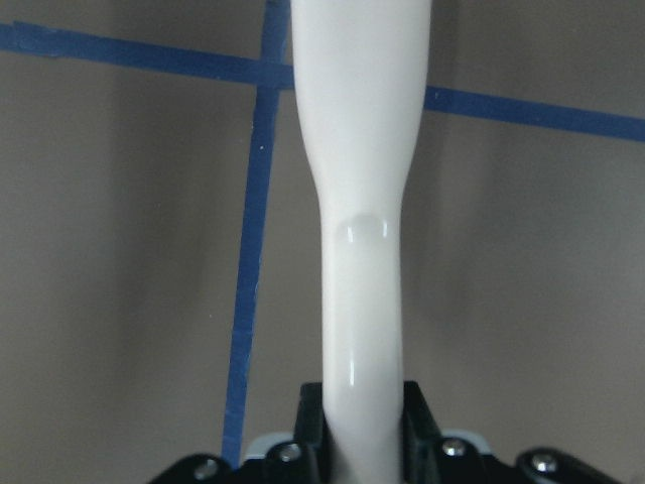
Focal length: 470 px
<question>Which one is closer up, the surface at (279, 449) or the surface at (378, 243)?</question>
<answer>the surface at (279, 449)</answer>
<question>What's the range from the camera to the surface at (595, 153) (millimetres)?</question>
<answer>209 mm</answer>
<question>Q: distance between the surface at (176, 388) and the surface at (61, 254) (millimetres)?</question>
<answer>83 mm</answer>
